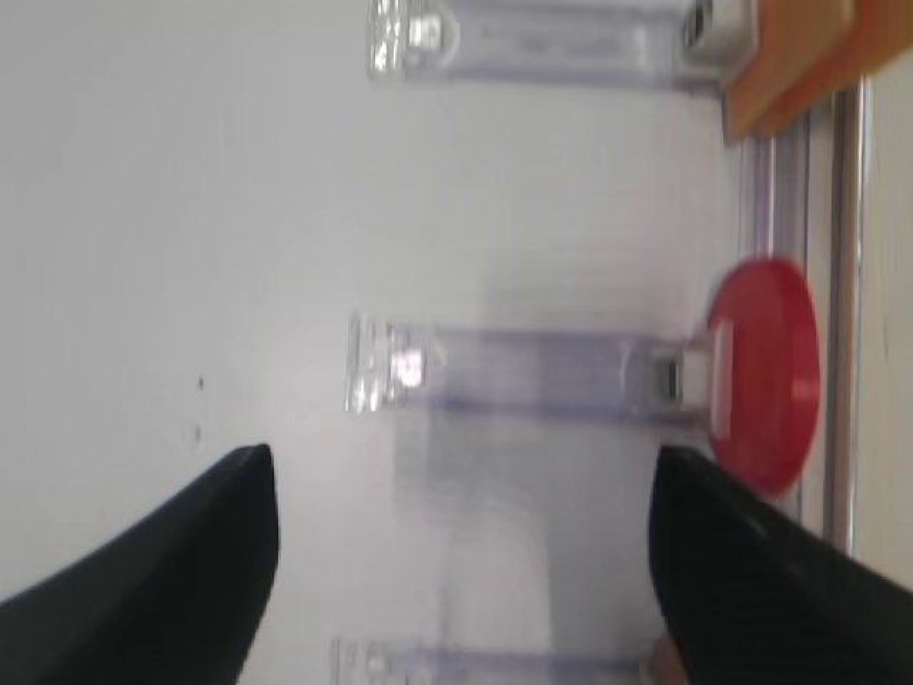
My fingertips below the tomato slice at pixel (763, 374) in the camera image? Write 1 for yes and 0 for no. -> 1
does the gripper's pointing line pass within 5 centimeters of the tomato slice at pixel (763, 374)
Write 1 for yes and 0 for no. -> 0
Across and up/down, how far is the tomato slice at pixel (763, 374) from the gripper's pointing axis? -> right 10.1 centimeters / down 3.5 centimeters
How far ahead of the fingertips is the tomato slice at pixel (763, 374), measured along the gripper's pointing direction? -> 10.6 centimeters
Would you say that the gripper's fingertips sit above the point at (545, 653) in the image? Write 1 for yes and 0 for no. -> 1
